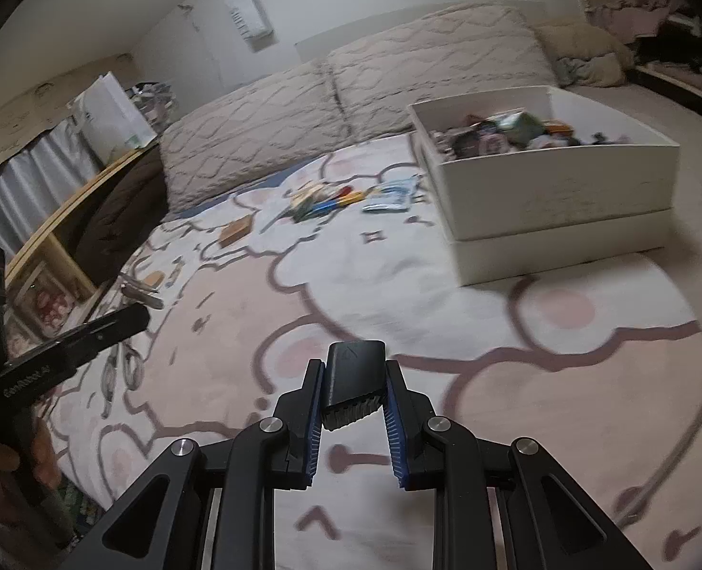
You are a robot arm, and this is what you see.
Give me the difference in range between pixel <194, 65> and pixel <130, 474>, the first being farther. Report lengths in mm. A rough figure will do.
Approx. 813mm
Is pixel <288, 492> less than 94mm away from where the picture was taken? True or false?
False
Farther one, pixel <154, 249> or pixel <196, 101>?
Pixel <196, 101>
